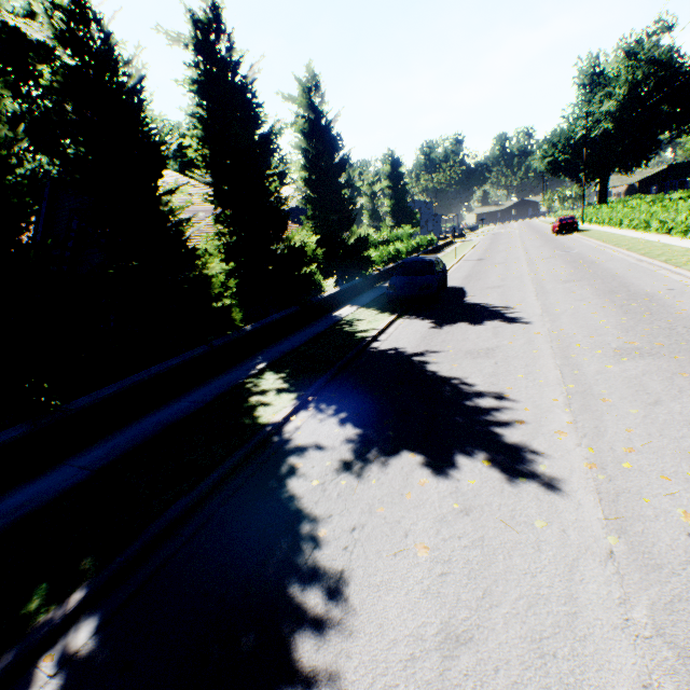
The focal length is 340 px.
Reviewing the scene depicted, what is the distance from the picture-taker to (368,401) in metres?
6.36

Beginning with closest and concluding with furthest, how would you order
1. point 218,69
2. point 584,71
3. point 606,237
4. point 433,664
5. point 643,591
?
1. point 433,664
2. point 643,591
3. point 218,69
4. point 606,237
5. point 584,71

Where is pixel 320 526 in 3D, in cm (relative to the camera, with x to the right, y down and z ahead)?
(-26, 196, 372)

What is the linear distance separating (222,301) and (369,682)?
8.66 meters

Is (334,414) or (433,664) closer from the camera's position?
(433,664)

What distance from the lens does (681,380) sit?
536 centimetres

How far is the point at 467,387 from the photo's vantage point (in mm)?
6242

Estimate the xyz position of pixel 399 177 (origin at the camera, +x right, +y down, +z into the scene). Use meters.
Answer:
(9.08, -27.97, 57.56)

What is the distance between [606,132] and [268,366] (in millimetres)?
68548

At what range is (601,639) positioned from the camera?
2.37 m

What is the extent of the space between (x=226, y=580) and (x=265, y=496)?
1.11m

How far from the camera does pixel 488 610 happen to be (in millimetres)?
2654

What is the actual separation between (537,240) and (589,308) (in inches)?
1041

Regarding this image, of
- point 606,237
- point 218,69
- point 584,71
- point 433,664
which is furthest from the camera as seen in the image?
point 584,71

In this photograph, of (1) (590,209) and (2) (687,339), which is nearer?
(2) (687,339)

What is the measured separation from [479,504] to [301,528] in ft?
6.31

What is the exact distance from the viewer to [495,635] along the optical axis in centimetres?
249

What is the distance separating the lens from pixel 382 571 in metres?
3.10

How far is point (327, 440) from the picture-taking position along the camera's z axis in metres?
5.33

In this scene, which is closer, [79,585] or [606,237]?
[79,585]

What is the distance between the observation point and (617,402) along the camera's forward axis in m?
5.05

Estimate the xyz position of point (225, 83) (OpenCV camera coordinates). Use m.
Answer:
(-3.71, -8.14, 10.74)

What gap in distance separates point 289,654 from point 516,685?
157 cm
